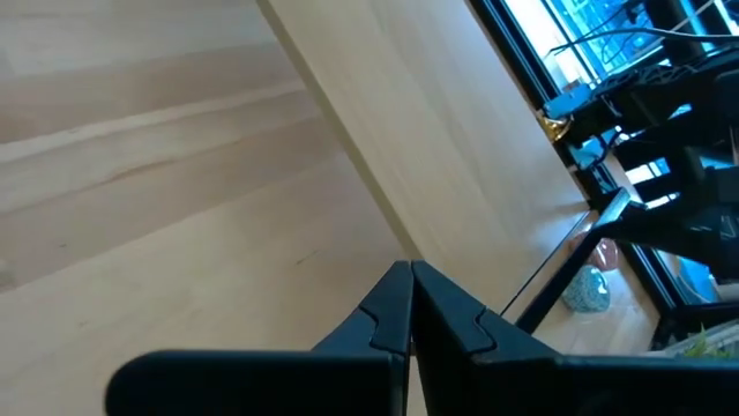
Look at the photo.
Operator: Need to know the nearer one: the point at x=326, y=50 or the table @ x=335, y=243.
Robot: point at x=326, y=50
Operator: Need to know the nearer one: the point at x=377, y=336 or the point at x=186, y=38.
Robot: point at x=377, y=336
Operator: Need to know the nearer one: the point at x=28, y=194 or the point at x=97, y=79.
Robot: point at x=28, y=194
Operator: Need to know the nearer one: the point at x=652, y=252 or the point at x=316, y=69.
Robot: point at x=316, y=69
